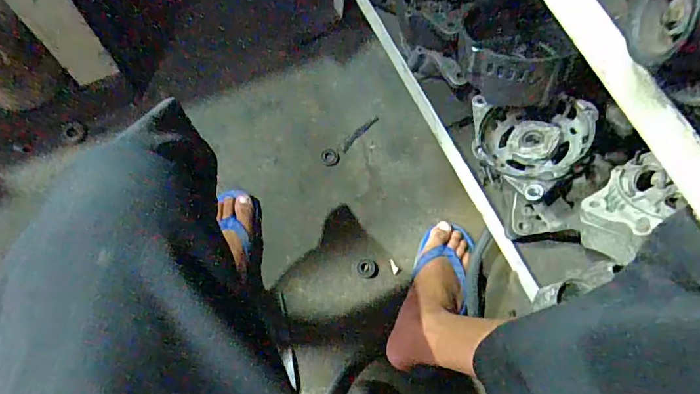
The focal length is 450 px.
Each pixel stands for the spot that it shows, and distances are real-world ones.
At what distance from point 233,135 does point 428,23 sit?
1.273 feet

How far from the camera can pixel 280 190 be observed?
2.568 feet

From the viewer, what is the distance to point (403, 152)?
2.697 feet

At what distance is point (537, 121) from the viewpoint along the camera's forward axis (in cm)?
60.4

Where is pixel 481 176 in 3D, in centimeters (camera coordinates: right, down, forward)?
(19.3, -3.0, 66.8)

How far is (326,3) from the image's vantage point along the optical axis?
2.887ft

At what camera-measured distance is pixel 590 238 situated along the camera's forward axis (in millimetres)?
550

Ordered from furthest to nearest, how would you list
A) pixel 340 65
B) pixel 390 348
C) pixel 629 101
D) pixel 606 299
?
pixel 340 65
pixel 390 348
pixel 606 299
pixel 629 101

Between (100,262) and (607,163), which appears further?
(607,163)

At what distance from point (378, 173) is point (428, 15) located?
0.285 meters

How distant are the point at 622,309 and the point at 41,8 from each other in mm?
770

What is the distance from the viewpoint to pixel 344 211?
78.7cm

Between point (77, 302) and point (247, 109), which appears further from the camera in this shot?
point (247, 109)

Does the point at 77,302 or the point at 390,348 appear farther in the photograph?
the point at 390,348

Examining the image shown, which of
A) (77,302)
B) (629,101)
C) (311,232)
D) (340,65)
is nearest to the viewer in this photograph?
(77,302)

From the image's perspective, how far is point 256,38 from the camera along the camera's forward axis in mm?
851

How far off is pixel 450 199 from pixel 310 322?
1.040ft

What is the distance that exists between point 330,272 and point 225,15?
50.5cm

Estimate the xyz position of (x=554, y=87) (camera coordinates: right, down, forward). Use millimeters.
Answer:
(264, -141, 590)

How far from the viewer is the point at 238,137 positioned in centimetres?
80.6

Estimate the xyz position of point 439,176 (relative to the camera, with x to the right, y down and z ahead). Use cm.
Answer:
(15.8, -3.6, 80.1)

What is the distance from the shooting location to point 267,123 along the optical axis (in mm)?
829

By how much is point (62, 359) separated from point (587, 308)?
41.5 cm
